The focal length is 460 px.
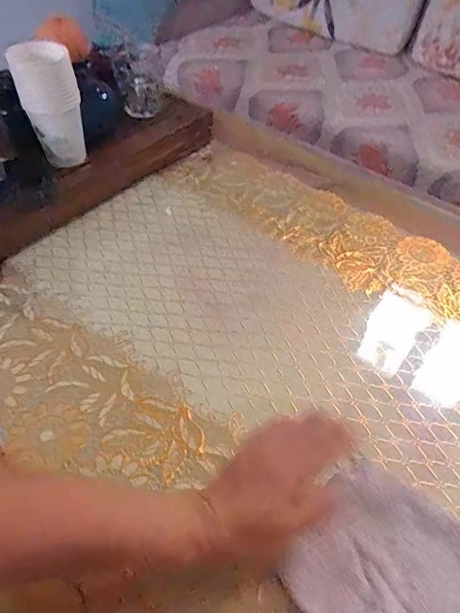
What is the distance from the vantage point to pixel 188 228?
67.2 cm

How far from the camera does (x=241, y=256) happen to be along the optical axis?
25.31 inches

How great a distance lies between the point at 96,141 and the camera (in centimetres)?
66.7

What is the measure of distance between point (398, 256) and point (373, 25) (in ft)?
3.473

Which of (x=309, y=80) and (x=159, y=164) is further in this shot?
(x=309, y=80)

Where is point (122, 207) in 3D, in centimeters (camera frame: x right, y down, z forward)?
(-16.0, -14.7, 69.8)

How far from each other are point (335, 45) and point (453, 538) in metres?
1.432

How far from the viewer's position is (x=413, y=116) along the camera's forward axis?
113.4 centimetres

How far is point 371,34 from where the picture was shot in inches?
53.91

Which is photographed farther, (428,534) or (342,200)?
(342,200)

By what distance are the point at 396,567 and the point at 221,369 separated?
255mm

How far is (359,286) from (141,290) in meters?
0.288

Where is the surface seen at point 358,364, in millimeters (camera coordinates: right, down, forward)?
(151, 68, 529)

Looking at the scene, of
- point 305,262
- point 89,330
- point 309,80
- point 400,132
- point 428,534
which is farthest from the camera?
point 309,80

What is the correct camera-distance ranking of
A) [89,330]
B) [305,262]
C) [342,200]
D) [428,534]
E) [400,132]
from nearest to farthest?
1. [428,534]
2. [89,330]
3. [305,262]
4. [342,200]
5. [400,132]

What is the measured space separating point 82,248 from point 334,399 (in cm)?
39.0

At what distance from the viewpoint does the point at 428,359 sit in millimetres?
528

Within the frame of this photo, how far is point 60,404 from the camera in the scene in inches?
18.90

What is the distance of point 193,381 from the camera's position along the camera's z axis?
50.7 cm

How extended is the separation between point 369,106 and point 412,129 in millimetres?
147

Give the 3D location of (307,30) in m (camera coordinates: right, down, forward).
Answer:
(0.242, -0.857, 1.450)

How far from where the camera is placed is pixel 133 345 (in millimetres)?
538

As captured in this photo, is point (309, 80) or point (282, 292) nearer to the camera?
point (282, 292)
